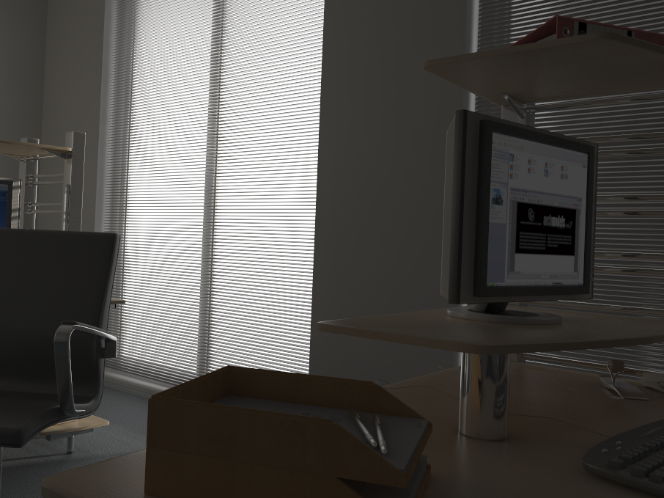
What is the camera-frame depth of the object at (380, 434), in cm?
79.4
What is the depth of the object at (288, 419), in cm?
82.9
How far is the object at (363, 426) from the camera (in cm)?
81.7
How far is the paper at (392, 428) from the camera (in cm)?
82.8
